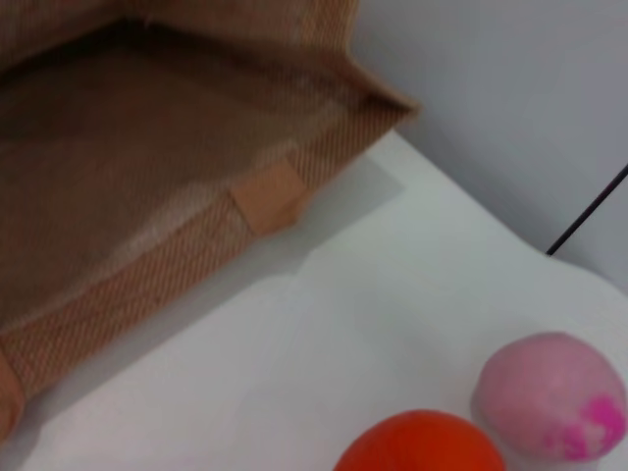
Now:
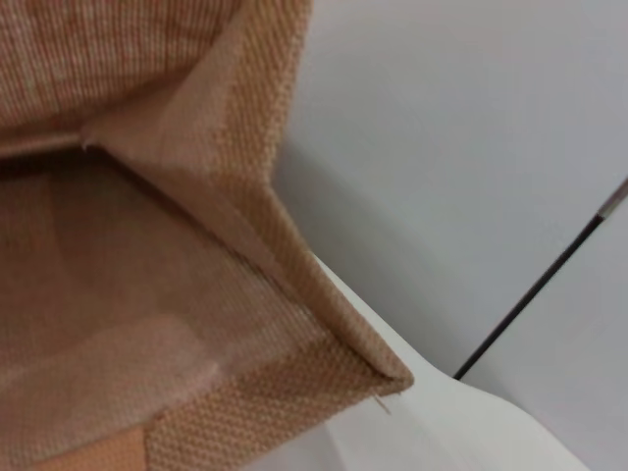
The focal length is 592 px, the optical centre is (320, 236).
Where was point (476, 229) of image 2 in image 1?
[568, 133]
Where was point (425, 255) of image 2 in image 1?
[519, 158]
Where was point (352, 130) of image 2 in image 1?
[456, 49]
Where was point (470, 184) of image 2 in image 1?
[564, 95]
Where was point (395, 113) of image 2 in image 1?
[497, 33]
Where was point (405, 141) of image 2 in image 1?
[506, 58]
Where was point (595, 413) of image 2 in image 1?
out of view
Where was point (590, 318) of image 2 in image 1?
out of view
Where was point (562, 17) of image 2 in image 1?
out of view
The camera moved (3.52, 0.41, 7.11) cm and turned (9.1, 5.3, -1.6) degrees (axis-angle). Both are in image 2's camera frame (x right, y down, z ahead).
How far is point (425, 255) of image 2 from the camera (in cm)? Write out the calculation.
Match in image 1: (519, 158)
Lens distortion: small
Without the rotation = (519, 158) rotated by (-9.1, -5.3, 1.6) degrees = (459, 258)
Parallax in x = 459 - 425 = 34 px
Pixels from centre = 459 - 320 = 139 px
Depth = (focal length × move right - pixels from centre × move ahead) / parallax = (592 × 3.52 - 139 × 7.11) / 34 = (2083.84 - 988.29) / 34 = 1095.55 / 34 = 32.2 cm
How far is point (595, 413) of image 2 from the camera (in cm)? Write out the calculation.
Match in image 1: out of view, so can't triangulate
Depth by eye ≈ 28.0 cm
